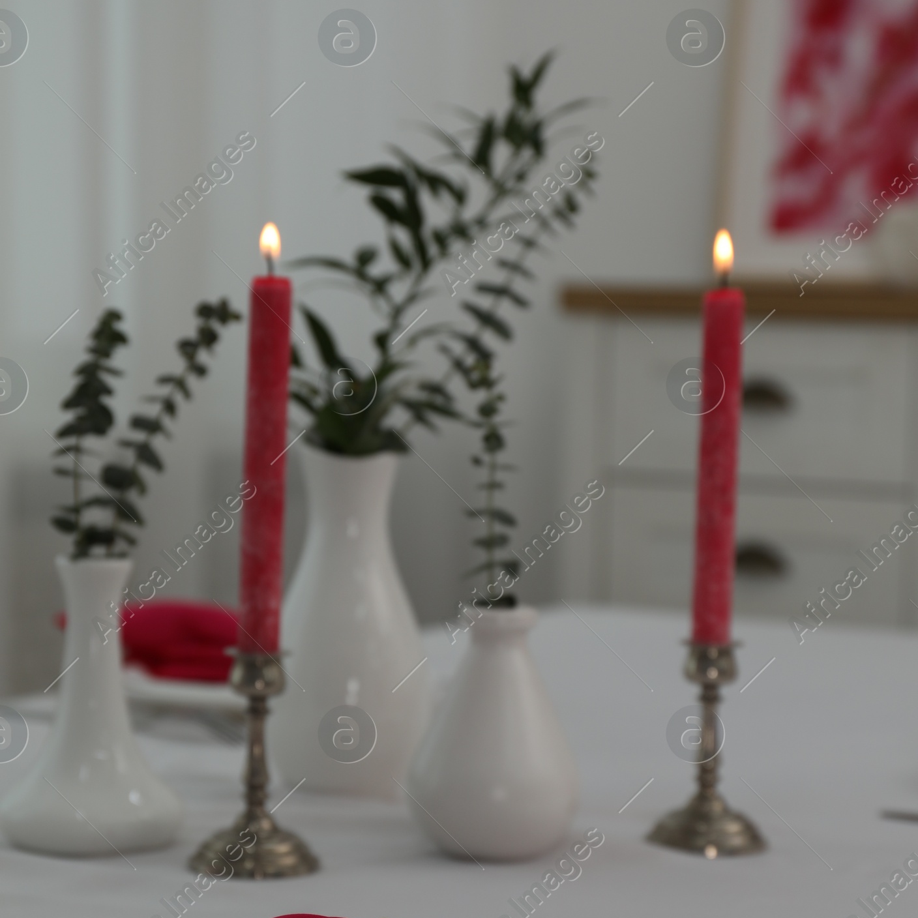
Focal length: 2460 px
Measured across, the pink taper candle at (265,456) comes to 1.9 cm.
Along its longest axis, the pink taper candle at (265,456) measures 20.1 cm.
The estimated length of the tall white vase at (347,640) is 18.0 cm.
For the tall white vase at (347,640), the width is 7.4 cm.
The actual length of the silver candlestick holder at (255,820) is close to 10.8 cm.
